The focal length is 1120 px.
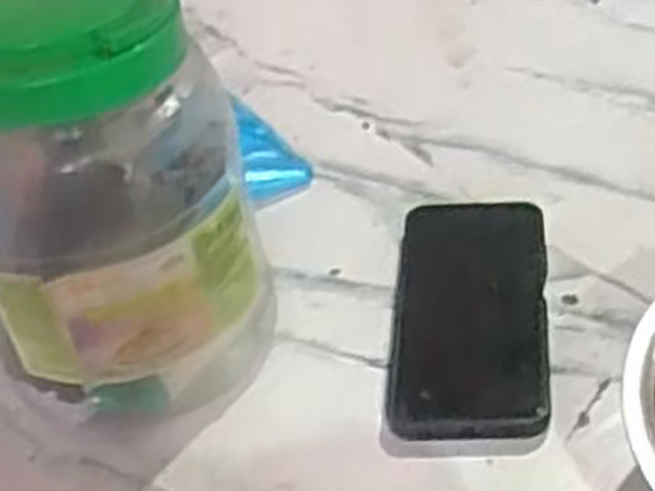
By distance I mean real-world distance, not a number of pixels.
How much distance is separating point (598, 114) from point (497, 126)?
6.6cm

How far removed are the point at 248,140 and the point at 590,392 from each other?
0.957 ft

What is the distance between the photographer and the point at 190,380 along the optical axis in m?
0.564

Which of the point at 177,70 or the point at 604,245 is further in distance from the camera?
the point at 604,245

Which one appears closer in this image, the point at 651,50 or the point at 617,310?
the point at 617,310

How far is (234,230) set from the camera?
537 mm

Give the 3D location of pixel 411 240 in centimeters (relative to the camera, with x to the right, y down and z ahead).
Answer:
(4.8, -0.3, 63.6)

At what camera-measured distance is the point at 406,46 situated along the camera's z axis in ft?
2.666

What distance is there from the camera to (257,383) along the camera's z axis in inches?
22.69

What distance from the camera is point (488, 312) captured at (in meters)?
0.573

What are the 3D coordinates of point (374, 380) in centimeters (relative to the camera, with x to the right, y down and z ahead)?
(2.4, 6.9, 56.6)

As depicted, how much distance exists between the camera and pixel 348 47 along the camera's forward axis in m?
0.819

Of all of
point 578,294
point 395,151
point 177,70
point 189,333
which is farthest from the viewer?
point 395,151

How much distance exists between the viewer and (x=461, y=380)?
54.4 centimetres

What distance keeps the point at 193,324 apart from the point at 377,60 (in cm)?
33.1

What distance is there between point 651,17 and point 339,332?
0.373 metres

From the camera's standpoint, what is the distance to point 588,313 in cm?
58.2

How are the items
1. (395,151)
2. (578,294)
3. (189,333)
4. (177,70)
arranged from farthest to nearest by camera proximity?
(395,151) → (578,294) → (189,333) → (177,70)

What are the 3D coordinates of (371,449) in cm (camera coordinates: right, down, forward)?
(2.1, 9.8, 53.2)

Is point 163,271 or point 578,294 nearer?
point 163,271

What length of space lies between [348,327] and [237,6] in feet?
1.208

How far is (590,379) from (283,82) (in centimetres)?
34.5

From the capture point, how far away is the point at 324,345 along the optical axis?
59.7 cm
